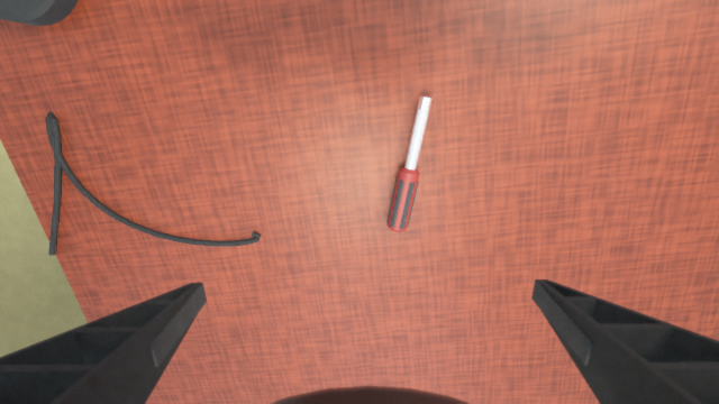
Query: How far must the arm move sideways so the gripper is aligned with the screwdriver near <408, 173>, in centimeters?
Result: Right: 3.6 centimeters.
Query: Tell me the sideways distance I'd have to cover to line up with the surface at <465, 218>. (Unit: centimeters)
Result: Right: 9.3 centimeters.
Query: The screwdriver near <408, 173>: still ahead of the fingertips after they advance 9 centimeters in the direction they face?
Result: Yes.
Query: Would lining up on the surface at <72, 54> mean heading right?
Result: No.
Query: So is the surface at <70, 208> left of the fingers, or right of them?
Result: Left.
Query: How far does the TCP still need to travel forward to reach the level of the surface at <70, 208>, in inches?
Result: Around 7.7 inches.
